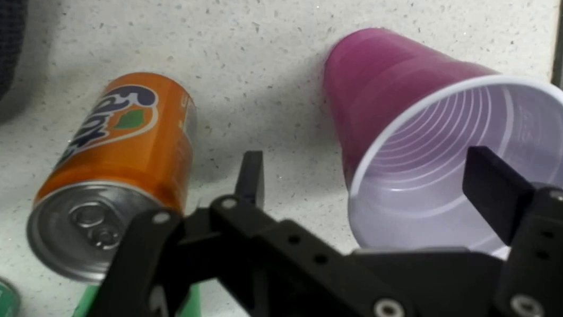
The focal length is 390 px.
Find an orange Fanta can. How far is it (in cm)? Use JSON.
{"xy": [120, 177], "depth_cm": 14.4}
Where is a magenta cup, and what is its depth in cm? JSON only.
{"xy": [398, 86], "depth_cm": 14.2}
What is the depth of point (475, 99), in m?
0.188
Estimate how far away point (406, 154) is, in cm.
21.6
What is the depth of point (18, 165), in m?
0.248
